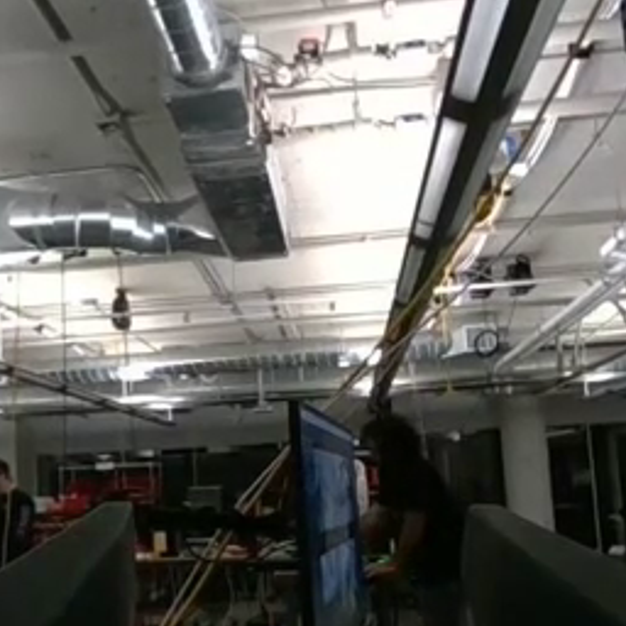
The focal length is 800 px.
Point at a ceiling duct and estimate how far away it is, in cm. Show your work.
Location: (213, 108)
Edge pixels: (172, 115), (252, 90)
Span in pixels = √((252 - 172)² + (115 - 90)²) = 84 px
True span ≈ 29.6 cm
Depth = focal length × true span / span in pixels = 800 × 29.6 / 84 = 281.9 cm
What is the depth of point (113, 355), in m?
5.568
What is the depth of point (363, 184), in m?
3.799
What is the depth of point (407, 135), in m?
3.408
